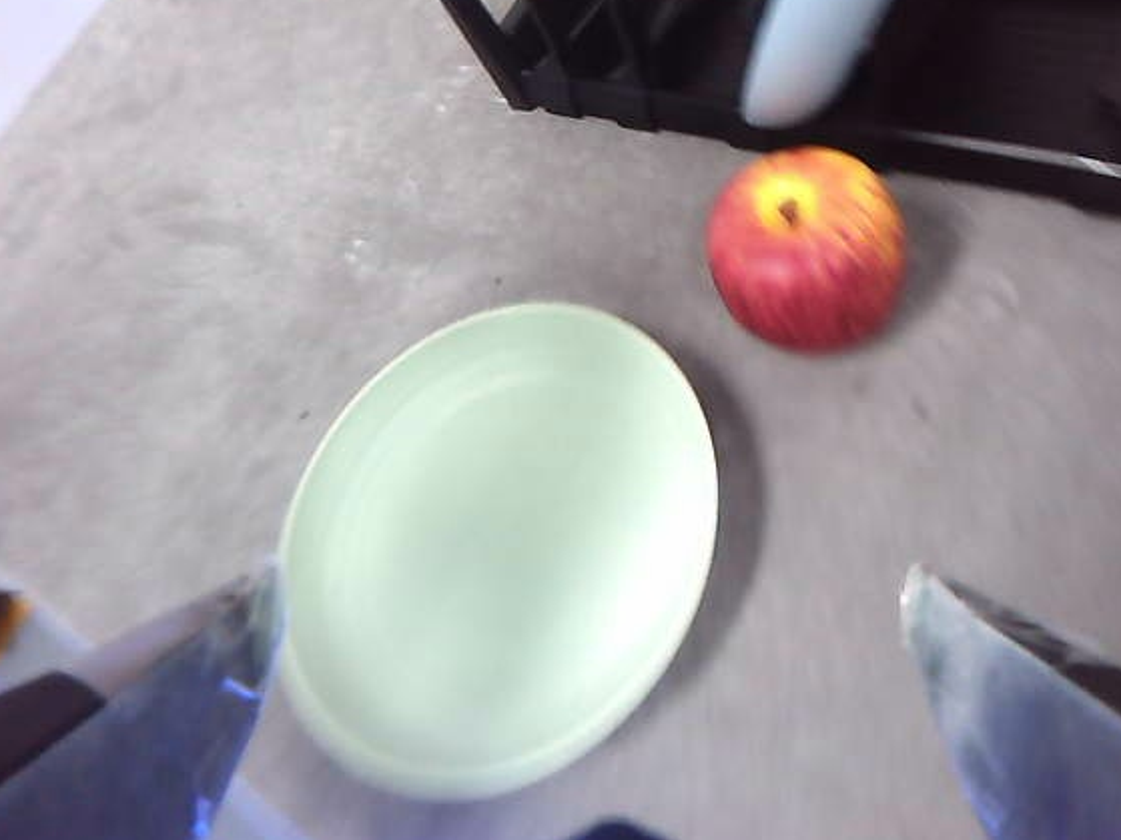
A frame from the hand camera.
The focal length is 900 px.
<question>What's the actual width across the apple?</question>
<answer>7.1 cm</answer>
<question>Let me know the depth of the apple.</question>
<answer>31.4 cm</answer>
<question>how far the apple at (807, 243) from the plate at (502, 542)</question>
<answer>17.7 cm</answer>
